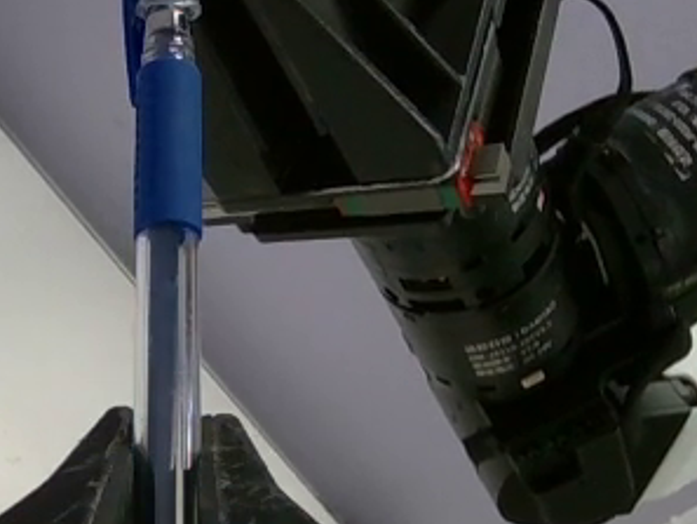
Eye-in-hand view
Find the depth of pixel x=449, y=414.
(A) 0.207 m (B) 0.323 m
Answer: (B)
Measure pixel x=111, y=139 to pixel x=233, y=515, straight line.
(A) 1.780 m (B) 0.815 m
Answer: (B)
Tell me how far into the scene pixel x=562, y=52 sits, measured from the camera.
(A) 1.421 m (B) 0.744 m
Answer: (B)
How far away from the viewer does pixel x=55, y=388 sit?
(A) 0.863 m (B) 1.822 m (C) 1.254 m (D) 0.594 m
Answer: (D)
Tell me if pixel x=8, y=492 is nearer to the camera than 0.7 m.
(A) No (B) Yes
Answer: (B)
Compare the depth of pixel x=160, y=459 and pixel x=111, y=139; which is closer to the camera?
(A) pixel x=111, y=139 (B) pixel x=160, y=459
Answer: (B)
